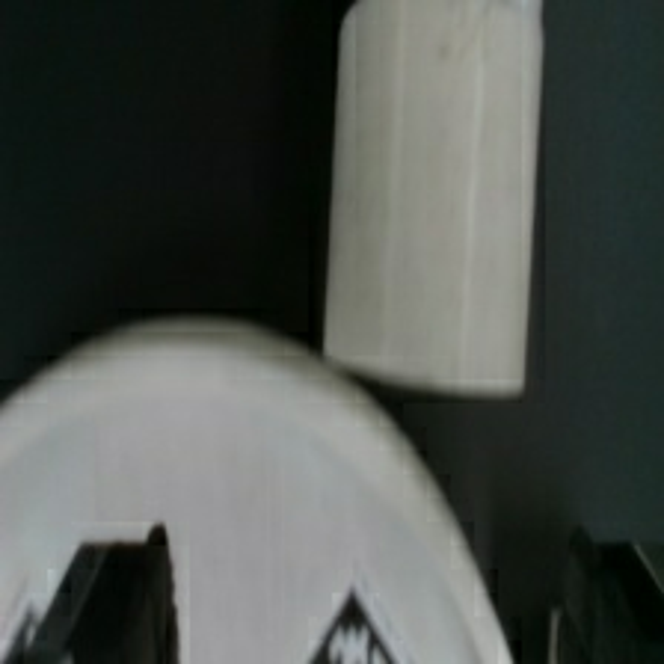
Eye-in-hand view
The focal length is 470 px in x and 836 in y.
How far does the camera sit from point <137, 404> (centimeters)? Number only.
12.0
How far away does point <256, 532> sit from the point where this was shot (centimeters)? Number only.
12.6
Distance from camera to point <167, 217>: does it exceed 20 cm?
no
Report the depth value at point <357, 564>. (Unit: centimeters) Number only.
12.9
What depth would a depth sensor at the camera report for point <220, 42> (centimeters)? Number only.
11.8
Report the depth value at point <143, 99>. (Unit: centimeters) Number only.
11.8
